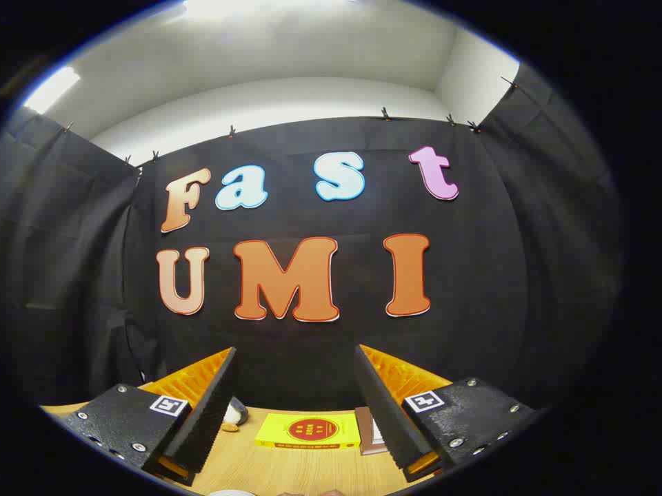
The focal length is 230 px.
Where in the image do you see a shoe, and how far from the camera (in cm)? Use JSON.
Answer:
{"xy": [235, 414], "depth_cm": 40.7}

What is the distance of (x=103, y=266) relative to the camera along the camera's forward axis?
0.69m

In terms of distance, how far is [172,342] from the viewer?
71.3 centimetres

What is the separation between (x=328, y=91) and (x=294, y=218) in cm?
107.3

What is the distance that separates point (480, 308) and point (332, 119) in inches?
44.52

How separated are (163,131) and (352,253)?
5.577 ft

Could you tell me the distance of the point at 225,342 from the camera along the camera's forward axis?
68.3cm

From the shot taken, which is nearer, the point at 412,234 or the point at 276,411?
the point at 276,411

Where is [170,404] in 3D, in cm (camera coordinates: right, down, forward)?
(-6.0, 7.2, 5.0)

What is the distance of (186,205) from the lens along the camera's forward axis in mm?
878

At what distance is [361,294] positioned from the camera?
2.310 ft

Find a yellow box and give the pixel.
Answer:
[309, 431]

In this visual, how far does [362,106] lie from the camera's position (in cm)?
104.7

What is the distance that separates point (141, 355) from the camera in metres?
0.66

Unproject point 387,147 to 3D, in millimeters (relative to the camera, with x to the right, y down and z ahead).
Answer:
(258, -495, 869)

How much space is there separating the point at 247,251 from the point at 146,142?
4.906ft

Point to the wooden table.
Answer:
(287, 468)

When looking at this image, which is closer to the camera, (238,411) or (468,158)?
(238,411)

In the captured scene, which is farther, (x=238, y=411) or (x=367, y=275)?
(x=367, y=275)

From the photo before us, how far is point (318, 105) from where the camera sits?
1.07 metres
